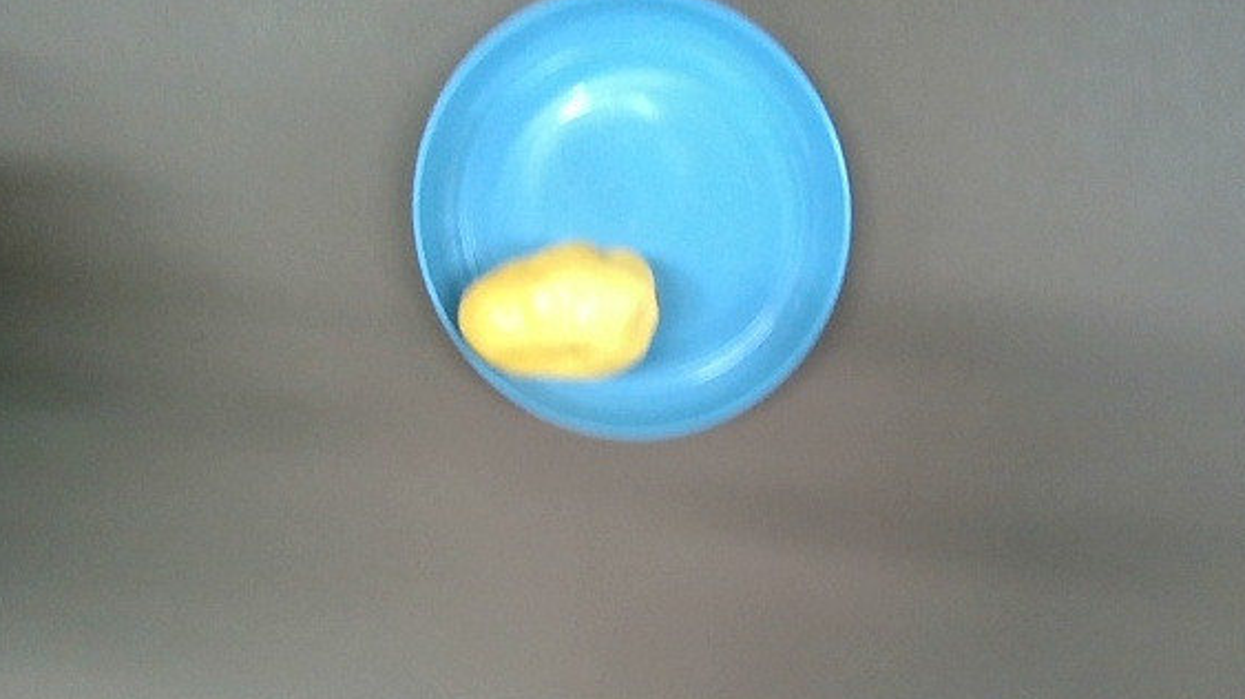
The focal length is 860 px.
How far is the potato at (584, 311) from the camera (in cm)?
38.3
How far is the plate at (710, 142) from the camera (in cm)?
39.3
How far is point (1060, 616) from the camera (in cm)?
49.5
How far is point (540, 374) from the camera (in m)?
0.397
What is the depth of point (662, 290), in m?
0.418
